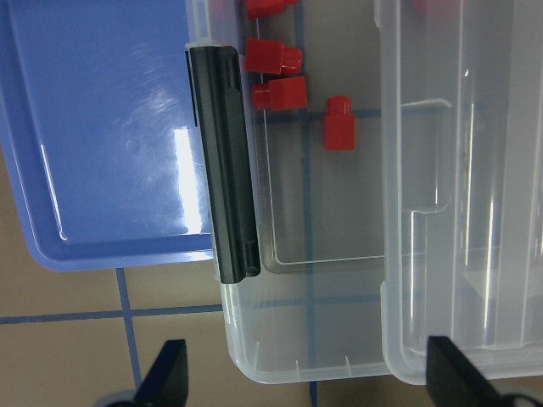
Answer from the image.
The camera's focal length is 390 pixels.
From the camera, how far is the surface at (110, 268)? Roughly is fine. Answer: About 466 mm.
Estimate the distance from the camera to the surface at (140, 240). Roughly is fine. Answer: About 482 mm.
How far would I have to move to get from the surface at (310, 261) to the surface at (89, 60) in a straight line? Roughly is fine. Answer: About 344 mm.
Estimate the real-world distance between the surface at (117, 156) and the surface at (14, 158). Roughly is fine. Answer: About 105 mm.
